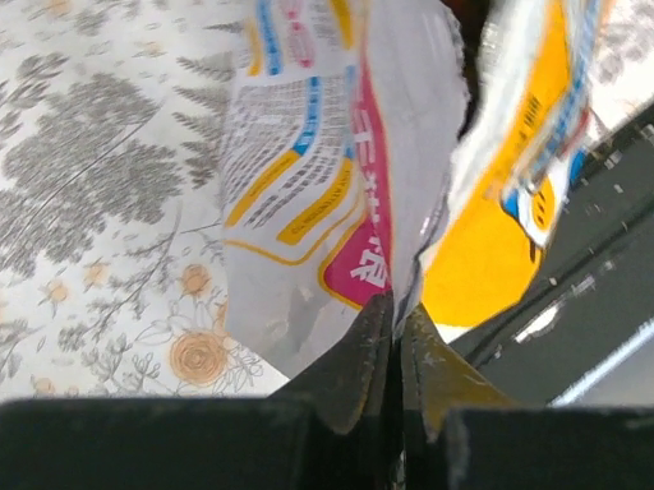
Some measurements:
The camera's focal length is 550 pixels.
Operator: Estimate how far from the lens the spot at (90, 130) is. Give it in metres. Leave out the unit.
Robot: 0.396
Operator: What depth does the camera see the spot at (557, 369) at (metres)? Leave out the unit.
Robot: 0.397
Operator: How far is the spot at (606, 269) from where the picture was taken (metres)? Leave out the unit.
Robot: 0.388
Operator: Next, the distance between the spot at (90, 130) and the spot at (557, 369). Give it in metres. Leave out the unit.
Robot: 0.375
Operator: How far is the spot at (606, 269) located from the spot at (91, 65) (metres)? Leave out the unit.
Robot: 0.393
